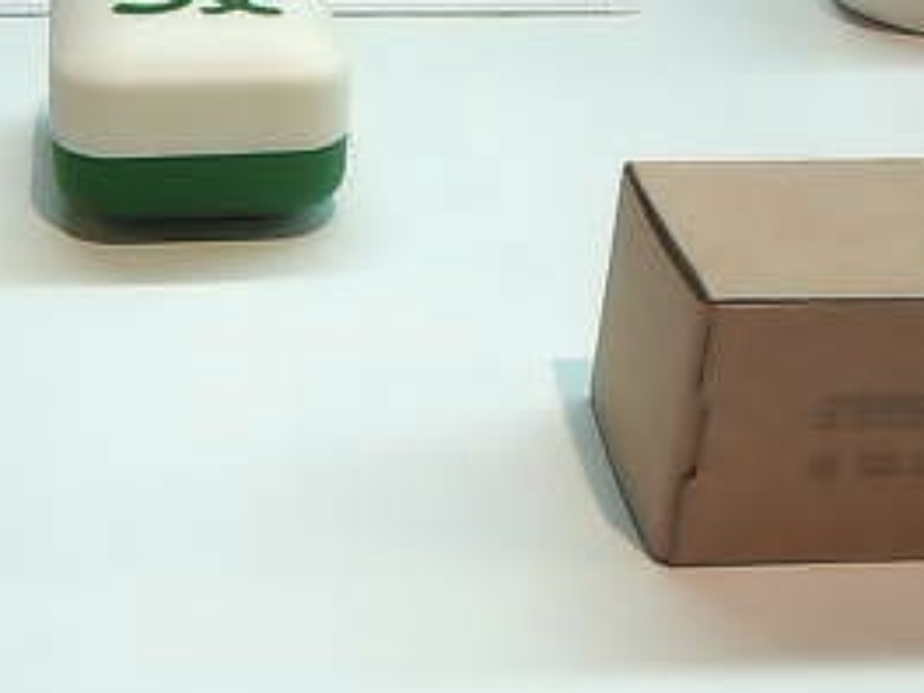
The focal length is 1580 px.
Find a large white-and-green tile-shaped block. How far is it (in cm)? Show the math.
Position in the image: (197, 85)
Endpoints: (47, 92), (348, 92)
Span in pixels = 348 - 47 = 301 px
Actual span ≈ 8.4 cm
Depth = focal length · actual span / span in pixels = 1580 · 8.4 / 301 = 44.1 cm
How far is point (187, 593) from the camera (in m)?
0.333
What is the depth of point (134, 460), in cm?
37.2
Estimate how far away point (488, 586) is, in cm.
33.7
